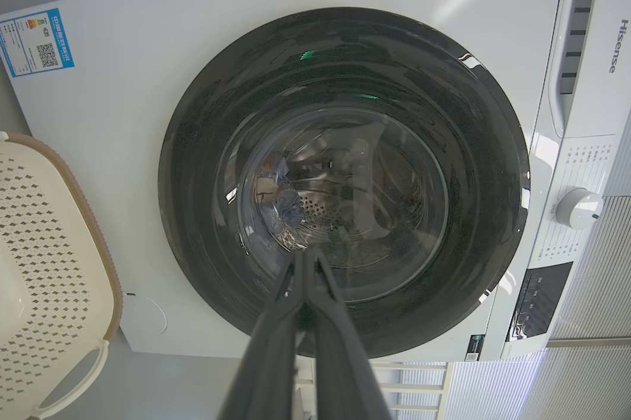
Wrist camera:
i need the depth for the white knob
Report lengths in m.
roughly 0.338 meters
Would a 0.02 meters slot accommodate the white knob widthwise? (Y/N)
N
